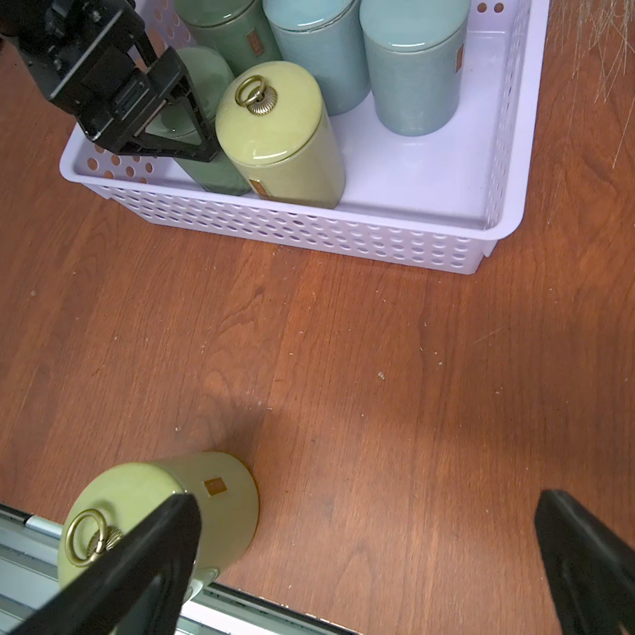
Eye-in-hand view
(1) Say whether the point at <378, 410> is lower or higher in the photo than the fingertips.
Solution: Higher.
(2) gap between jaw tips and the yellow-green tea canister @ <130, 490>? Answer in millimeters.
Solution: 164mm.
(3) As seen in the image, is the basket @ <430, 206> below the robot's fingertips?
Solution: No.
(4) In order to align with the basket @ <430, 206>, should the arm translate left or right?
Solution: Right.
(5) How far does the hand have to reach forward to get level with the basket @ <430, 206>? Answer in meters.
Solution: 0.25m.
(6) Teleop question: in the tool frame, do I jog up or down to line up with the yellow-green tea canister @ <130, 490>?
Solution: Down.
